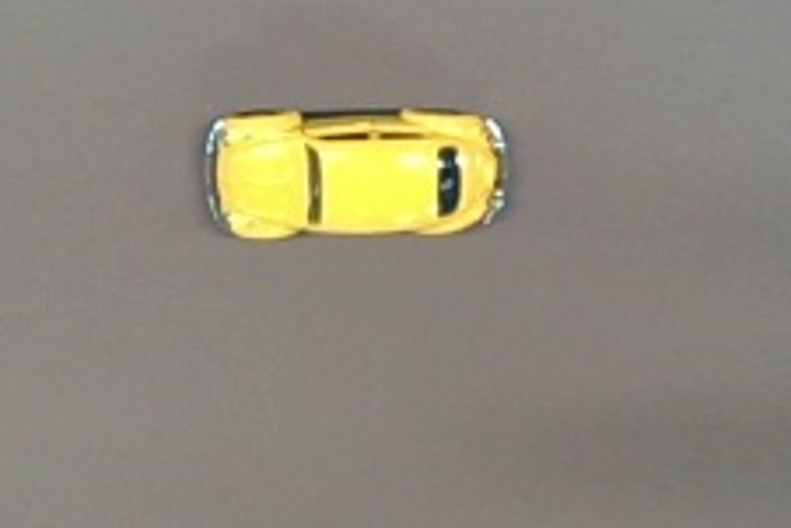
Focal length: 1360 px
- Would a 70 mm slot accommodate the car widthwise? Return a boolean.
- True
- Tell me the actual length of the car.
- 111 mm
